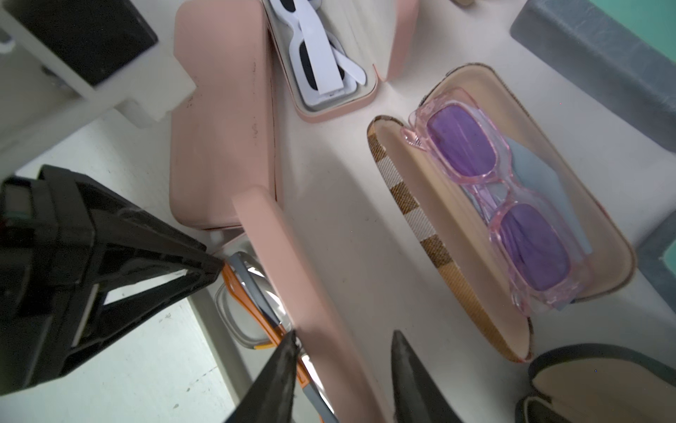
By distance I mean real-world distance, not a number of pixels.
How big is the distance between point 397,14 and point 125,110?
0.151m

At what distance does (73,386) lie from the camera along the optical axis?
16.7cm

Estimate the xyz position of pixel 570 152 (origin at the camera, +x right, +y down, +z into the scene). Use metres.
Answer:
(0.193, -0.045, 0.195)

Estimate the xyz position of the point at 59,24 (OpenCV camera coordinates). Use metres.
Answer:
(-0.091, -0.056, 0.077)

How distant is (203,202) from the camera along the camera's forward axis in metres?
0.160

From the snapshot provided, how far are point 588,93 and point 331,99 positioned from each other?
0.209 metres

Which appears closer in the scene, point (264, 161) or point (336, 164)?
point (264, 161)

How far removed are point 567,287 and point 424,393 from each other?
0.470 feet

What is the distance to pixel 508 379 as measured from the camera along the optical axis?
0.547ft

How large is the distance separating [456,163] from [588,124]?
0.464 ft

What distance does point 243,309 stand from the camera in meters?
0.173

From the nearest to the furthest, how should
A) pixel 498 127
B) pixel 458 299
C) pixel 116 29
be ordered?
pixel 116 29, pixel 458 299, pixel 498 127

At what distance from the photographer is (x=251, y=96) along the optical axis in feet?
0.560

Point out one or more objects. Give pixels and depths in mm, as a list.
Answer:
- pink lid (311,293): 93 mm

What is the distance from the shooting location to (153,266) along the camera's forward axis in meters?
0.130

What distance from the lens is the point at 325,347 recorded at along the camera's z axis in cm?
8.9

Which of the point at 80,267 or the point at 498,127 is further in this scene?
the point at 498,127

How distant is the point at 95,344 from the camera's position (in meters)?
0.111
